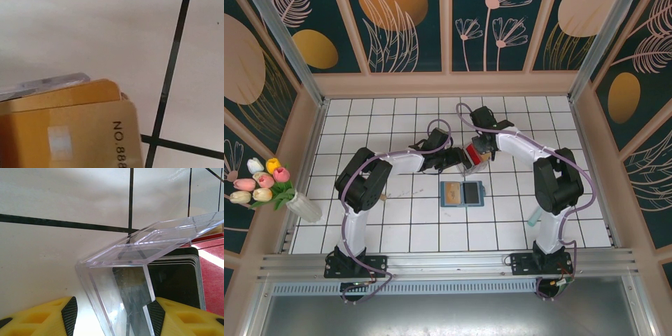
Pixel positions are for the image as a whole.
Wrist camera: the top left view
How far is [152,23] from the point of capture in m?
0.173

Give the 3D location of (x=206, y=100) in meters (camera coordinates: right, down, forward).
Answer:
(0.051, 0.009, 0.173)

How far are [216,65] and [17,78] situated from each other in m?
0.103

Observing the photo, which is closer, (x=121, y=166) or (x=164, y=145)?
(x=121, y=166)

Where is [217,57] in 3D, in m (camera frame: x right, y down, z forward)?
(0.058, -0.014, 0.175)

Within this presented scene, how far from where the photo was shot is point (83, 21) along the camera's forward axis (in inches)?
6.66

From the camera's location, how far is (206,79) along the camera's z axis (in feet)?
0.569

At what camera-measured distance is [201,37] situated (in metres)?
0.175

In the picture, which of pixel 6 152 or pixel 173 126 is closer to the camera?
pixel 6 152

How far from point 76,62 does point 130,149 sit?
0.085 metres

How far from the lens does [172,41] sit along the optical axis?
0.173 metres

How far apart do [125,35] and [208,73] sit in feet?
0.161

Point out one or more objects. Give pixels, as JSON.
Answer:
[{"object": "tan card", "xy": [79, 158]}]

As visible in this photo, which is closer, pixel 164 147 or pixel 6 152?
pixel 6 152

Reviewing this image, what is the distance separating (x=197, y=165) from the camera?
0.556 ft

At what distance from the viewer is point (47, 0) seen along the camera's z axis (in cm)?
16.8

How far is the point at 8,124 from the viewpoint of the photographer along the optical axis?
108 millimetres

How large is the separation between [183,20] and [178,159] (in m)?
0.074
